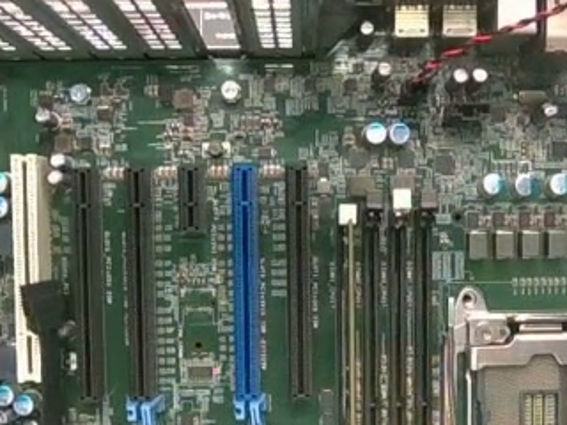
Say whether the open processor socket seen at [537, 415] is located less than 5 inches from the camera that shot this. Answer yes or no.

no

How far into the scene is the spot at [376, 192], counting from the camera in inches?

Close to 10.1 inches.

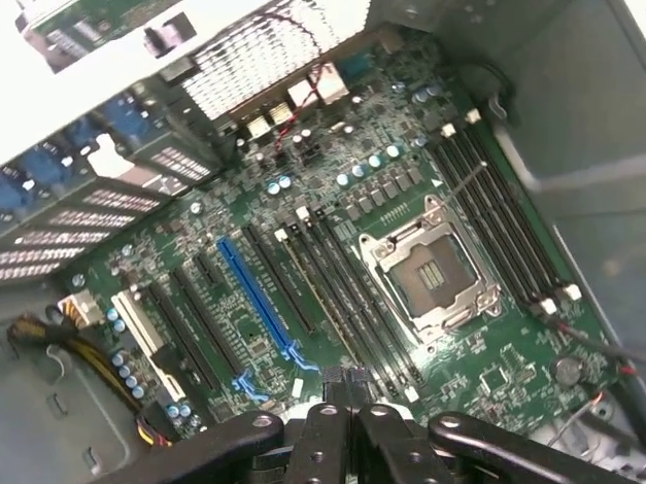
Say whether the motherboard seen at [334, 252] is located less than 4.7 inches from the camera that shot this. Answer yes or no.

no

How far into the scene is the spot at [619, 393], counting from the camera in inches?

Close to 12.5 inches.

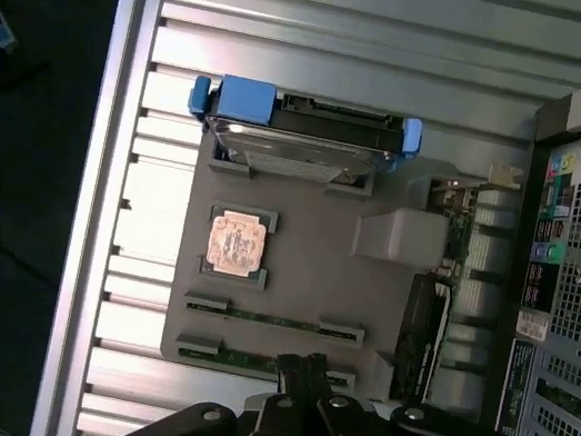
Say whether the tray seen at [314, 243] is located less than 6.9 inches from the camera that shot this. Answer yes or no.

no

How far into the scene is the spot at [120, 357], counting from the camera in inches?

Close to 14.4 inches.

